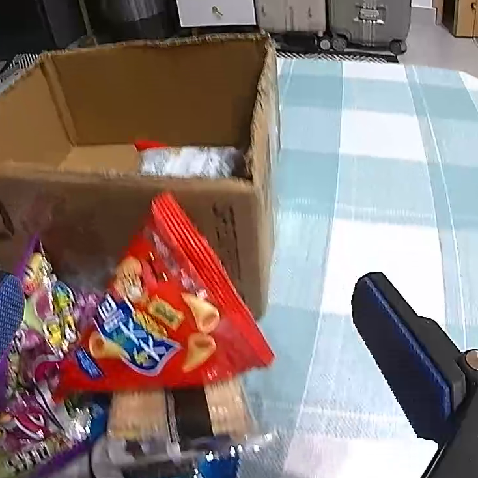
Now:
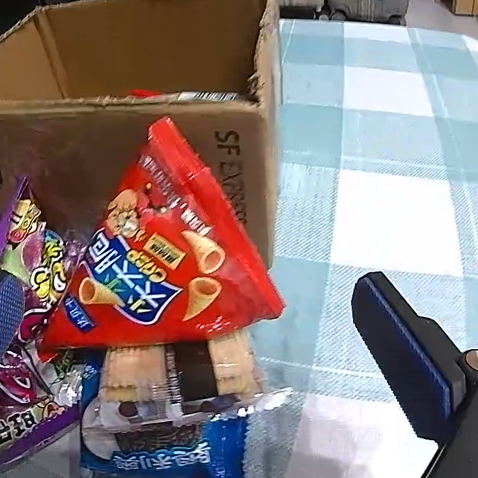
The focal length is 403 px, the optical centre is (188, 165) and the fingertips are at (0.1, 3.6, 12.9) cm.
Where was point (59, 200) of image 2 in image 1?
[70, 254]
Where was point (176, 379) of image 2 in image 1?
[175, 423]
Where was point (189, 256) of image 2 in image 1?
[188, 316]
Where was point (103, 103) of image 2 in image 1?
[110, 176]
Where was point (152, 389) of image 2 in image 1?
[154, 429]
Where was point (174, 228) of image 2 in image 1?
[175, 293]
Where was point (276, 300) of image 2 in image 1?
[266, 352]
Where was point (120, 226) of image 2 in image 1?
[125, 290]
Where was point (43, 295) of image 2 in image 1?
[56, 343]
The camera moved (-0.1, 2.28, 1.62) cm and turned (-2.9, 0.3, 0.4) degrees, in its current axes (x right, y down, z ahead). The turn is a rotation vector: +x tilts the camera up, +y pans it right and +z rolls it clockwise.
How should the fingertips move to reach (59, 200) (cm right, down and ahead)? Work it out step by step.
Same point in image 1: (70, 254)
Lens distortion: too large to triangulate
Depth by eye ~ 23.2 cm
Right of the camera ~ -7.7 cm
Down from the camera ~ 2.1 cm
From the fingertips = (right, down, depth) - fingertips = (-7.7, 2.1, 23.2) - (0.1, 3.6, 12.9) = (-7.8, -1.5, 10.3) cm
Is that point where the fingertips would close? no
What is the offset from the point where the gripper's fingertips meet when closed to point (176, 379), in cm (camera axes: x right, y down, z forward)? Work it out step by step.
Same point in image 1: (175, 423)
Lens distortion: too large to triangulate
Depth by eye ~ 14.5 cm
Right of the camera ~ -0.5 cm
Down from the camera ~ 8.6 cm
From the fingertips = (right, down, depth) - fingertips = (-0.5, 8.6, 14.5) - (0.1, 3.6, 12.9) = (-0.6, 5.0, 1.6) cm
Is that point where the fingertips would close? no
